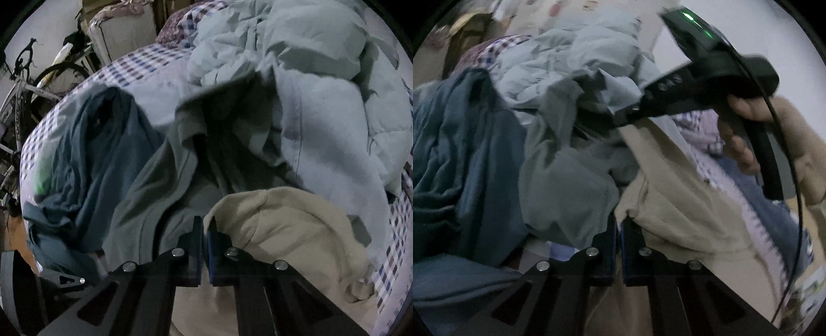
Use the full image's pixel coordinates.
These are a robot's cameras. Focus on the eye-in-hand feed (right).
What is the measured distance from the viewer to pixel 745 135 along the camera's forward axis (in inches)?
4.29

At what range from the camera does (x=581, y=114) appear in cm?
25.8

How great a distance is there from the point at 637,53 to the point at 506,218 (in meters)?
0.477

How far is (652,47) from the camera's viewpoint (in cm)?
80.4

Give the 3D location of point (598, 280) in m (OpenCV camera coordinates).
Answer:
(-0.008, 0.049, 0.064)

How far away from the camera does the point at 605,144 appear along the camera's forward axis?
202 mm

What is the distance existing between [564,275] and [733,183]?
999 mm

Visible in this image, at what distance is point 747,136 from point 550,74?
0.448 metres

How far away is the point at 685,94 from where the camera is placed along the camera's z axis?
102 millimetres

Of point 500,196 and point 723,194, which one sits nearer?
point 500,196

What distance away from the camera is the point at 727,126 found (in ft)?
0.390

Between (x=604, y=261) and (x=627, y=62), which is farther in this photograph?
(x=627, y=62)

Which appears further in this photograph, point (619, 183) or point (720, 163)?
point (720, 163)

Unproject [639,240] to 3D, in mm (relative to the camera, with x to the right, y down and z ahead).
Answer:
(14, 37, 91)

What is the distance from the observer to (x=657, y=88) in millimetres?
107

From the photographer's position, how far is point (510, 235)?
0.105m

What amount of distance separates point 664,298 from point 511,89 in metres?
0.454
